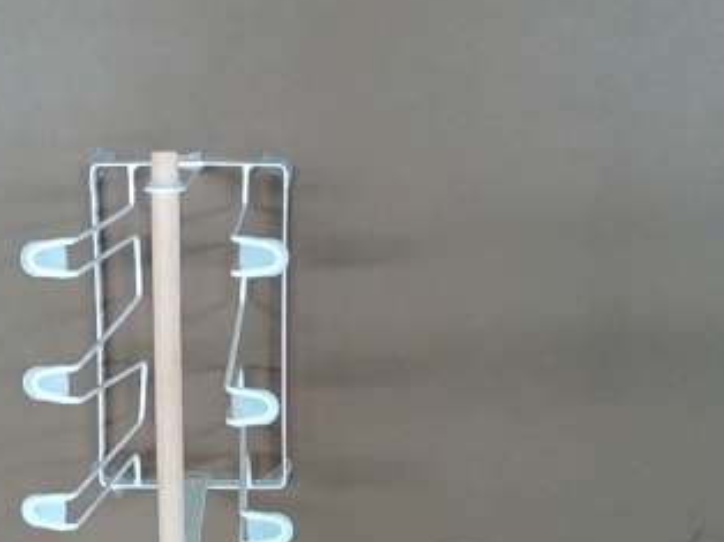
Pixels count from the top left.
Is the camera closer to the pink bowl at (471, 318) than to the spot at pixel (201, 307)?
This image doesn't seem to have a pink bowl in it.
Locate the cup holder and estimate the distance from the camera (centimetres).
(252, 407), 46.4 cm
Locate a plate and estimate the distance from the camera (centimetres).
This photo doesn't show any plate.
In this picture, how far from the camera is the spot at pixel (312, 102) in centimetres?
Somewhere near 59.5 cm.
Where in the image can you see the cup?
I can't find the cup in this picture.
